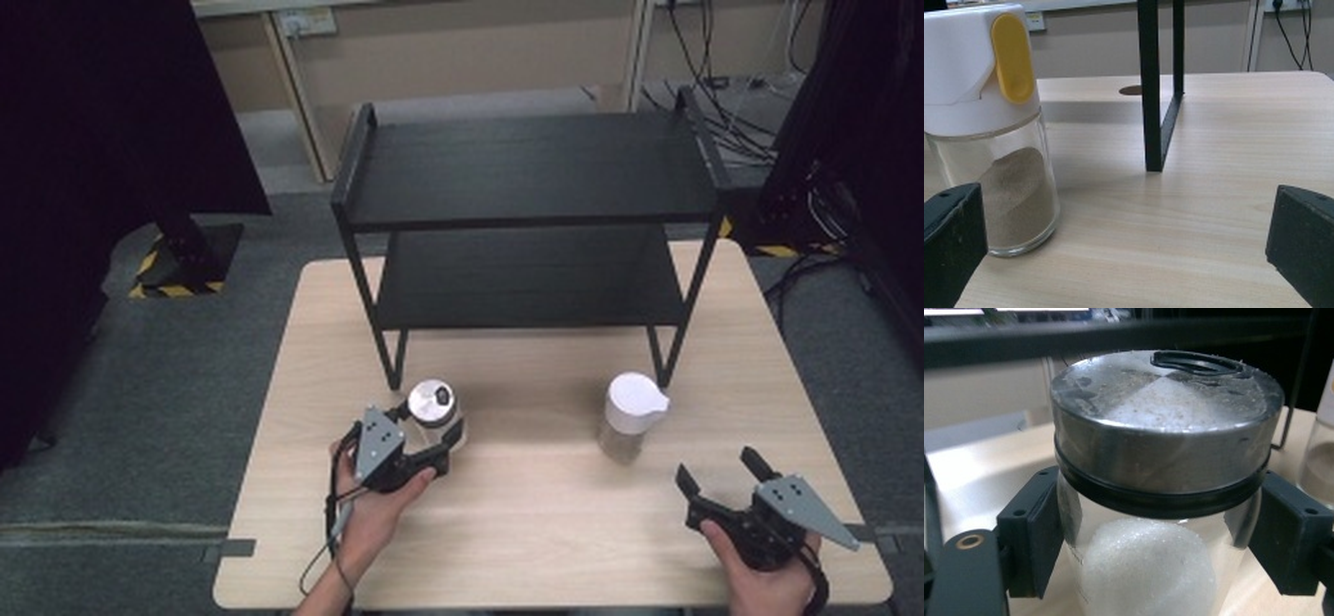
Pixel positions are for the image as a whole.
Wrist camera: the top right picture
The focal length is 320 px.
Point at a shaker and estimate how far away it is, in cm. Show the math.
Pixel: (986, 131)
Edges: (929, 141), (1041, 120)
Size in the image = sqrt((1041 - 929)^2 + (141 - 120)^2) = 114 px
Real size ≈ 6.6 cm
Depth = focal length * real size / size in the image = 320 * 6.6 / 114 = 18.5 cm
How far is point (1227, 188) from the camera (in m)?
0.265
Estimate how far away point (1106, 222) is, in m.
0.241
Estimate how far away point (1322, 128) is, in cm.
34.8
